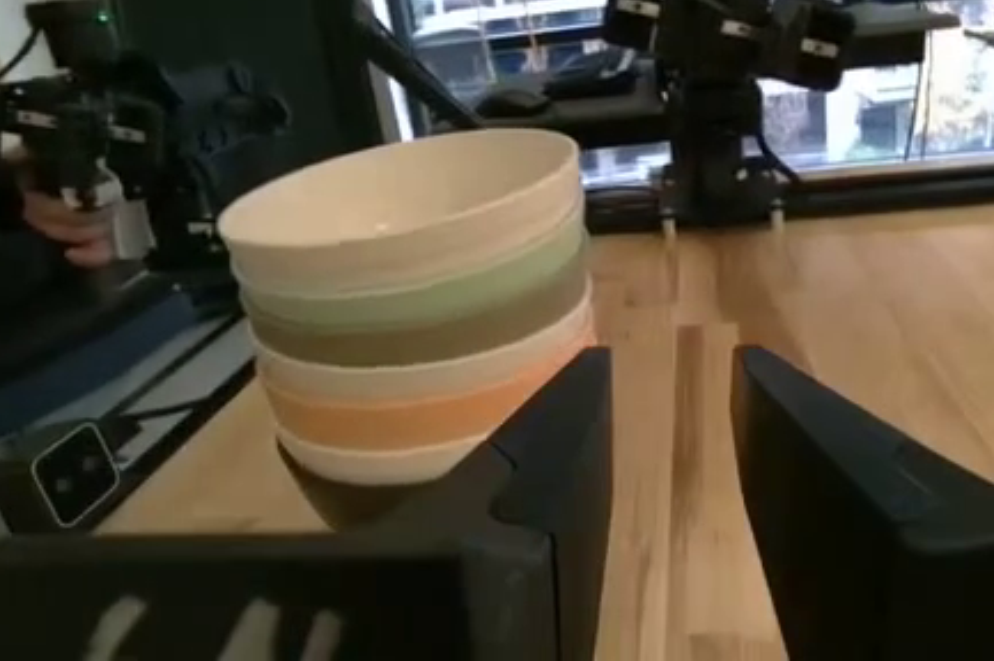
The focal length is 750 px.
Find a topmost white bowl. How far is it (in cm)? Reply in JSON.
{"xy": [359, 246], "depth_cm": 24.9}
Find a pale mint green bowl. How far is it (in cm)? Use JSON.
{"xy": [391, 308], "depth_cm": 25.9}
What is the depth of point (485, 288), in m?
0.271
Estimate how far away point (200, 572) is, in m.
0.035
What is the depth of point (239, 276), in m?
0.278
